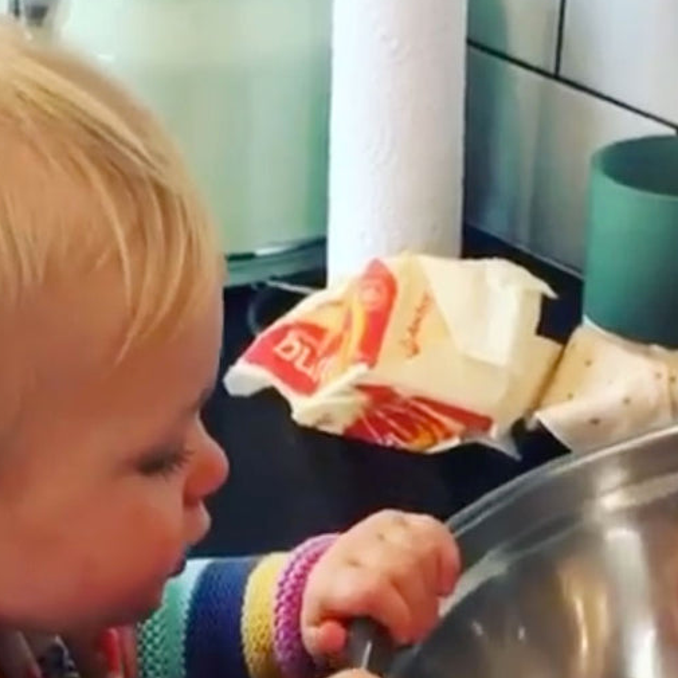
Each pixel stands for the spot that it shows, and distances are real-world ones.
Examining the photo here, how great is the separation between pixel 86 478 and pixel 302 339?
1.24 feet

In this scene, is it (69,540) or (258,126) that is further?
(258,126)

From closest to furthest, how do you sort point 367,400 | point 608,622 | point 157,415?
point 157,415 < point 608,622 < point 367,400

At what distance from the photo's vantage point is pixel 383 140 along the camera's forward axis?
1.11m

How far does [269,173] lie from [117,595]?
1.59 ft

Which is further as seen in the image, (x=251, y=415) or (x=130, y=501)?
(x=251, y=415)

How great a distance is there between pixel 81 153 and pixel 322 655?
232mm

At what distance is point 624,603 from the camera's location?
2.78 feet

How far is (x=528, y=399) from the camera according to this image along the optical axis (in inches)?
40.3

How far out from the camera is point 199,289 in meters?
0.70

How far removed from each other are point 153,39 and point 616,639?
433 millimetres

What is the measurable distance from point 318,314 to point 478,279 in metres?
0.08

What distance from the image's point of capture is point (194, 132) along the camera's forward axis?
3.80 feet

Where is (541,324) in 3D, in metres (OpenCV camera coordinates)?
(0.10, -0.01, 1.15)

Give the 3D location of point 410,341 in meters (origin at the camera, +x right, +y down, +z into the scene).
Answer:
(0.03, 0.00, 1.03)

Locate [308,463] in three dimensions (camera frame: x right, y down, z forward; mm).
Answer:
(-14, 57, 1029)

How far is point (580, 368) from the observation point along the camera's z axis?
1033 mm

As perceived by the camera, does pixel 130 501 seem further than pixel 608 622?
No

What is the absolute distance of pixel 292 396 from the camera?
1.06 meters

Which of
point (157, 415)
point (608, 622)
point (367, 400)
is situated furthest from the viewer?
point (367, 400)

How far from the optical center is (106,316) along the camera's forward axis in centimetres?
68

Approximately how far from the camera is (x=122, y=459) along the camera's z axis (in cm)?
70
